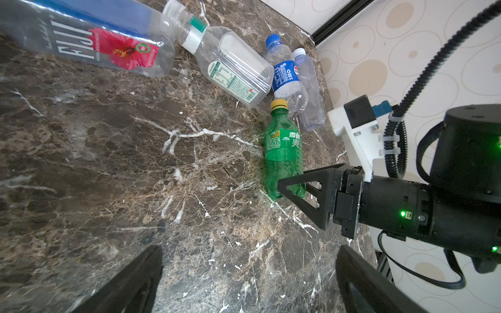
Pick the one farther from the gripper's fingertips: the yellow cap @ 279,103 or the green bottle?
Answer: yellow cap
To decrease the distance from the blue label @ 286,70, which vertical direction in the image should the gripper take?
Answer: up
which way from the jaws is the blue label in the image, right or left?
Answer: right
